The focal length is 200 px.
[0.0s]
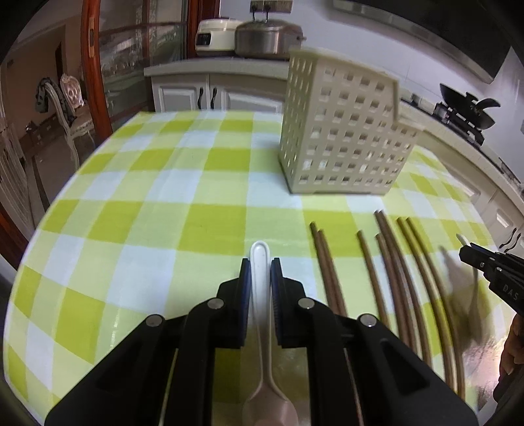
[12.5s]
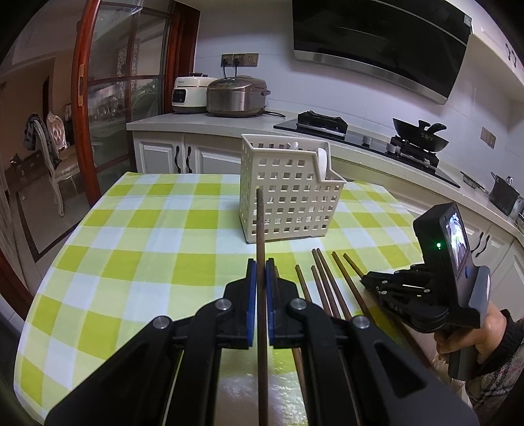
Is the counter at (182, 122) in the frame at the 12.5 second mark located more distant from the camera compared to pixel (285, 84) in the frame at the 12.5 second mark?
no
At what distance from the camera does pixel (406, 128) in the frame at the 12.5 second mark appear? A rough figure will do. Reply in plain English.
Roughly 25 inches.
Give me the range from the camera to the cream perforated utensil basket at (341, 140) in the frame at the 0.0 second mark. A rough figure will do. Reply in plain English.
7 inches.
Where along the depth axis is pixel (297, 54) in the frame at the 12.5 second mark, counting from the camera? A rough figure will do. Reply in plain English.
It's about 33 inches away.
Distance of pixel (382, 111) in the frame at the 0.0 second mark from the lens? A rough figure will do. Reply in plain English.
The camera is 6 inches from pixel (382, 111) in the frame at the 0.0 second mark.
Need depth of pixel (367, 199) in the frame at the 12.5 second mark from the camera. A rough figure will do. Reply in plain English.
19 inches or so.
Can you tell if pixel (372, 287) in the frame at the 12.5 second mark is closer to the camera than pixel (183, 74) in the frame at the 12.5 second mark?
yes
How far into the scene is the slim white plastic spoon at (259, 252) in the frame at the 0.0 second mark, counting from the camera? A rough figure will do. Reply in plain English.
Looks like 6 inches.
